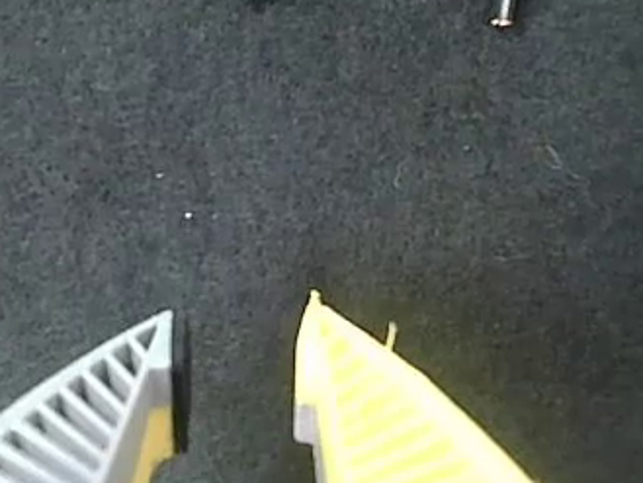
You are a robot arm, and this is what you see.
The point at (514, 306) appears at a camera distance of 152 mm.
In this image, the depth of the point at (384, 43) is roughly 161 mm.
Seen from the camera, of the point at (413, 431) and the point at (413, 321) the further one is the point at (413, 321).
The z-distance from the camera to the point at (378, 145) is 158 mm.
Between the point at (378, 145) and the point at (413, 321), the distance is 31 mm.
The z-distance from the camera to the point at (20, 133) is 164 mm.
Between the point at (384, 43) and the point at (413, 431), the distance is 79 mm.
